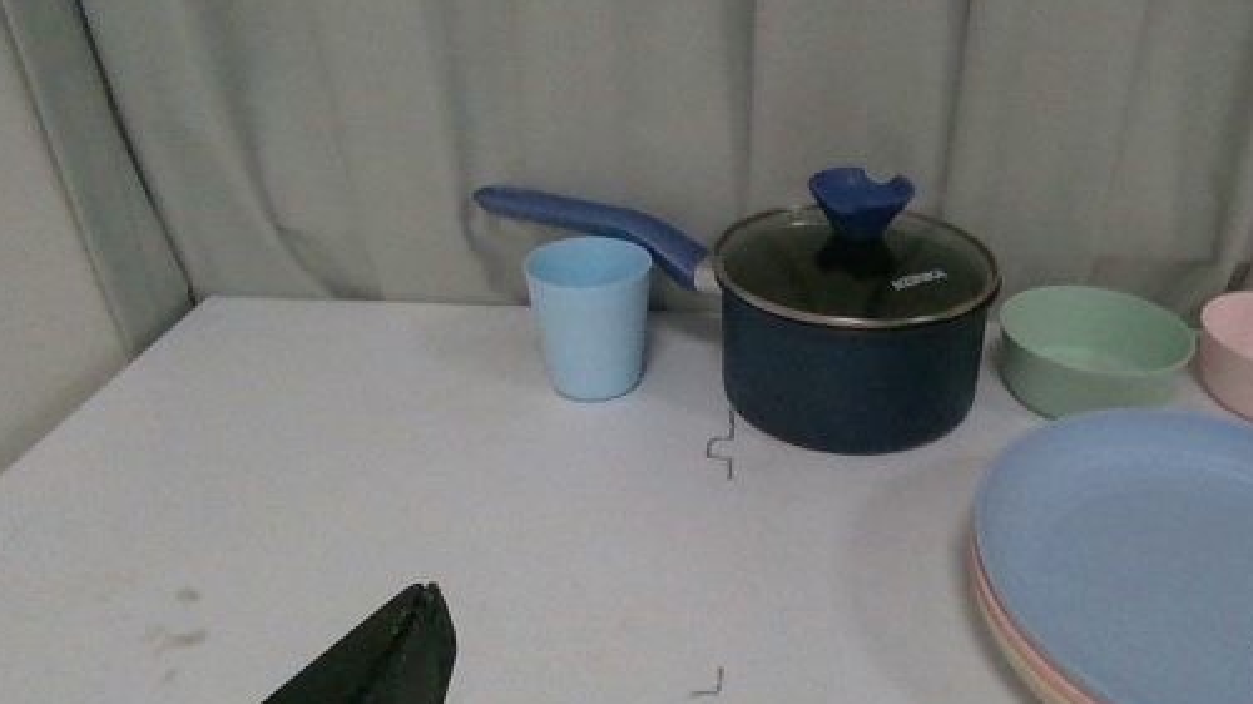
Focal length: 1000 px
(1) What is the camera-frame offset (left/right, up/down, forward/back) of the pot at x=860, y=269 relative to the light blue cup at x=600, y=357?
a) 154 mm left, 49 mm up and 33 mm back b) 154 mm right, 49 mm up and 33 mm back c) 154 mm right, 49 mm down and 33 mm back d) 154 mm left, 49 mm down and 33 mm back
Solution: b
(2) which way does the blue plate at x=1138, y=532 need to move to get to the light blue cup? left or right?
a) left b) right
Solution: a
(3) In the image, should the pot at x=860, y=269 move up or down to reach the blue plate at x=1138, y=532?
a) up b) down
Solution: b
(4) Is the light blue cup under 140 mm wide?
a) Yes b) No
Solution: a
